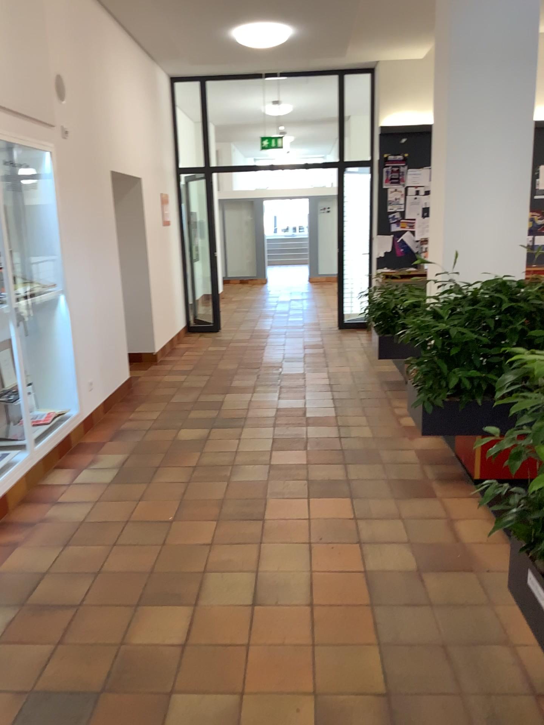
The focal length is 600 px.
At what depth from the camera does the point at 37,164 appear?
14.0ft

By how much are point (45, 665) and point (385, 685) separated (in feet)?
4.12

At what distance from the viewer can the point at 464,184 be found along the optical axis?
4.22 metres

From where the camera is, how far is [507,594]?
2572mm

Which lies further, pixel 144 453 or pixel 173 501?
pixel 144 453

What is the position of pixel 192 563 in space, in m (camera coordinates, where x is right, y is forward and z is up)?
(-0.38, 2.91, -1.01)

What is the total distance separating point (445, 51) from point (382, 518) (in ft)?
10.2

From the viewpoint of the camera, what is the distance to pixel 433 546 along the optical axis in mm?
2984

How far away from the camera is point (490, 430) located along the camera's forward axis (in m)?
2.56

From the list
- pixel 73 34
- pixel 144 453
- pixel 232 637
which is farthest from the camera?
pixel 73 34

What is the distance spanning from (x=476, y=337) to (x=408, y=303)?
639mm

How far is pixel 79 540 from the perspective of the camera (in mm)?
3139

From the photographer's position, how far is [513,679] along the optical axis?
6.98ft

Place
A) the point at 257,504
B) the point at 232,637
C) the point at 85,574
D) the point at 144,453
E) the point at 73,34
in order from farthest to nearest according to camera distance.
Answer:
the point at 73,34 → the point at 144,453 → the point at 257,504 → the point at 85,574 → the point at 232,637

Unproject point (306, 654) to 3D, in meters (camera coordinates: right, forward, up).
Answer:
(0.13, 2.28, -1.14)

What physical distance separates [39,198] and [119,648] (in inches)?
126

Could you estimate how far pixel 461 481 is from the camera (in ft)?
12.0

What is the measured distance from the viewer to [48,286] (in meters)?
4.40

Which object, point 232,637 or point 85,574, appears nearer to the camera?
point 232,637

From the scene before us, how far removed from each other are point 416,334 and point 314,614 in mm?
1832

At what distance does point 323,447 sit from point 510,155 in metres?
2.41

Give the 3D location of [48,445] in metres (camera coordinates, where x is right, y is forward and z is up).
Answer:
(-1.53, 4.14, -0.62)

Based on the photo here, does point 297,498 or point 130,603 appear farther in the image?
point 297,498
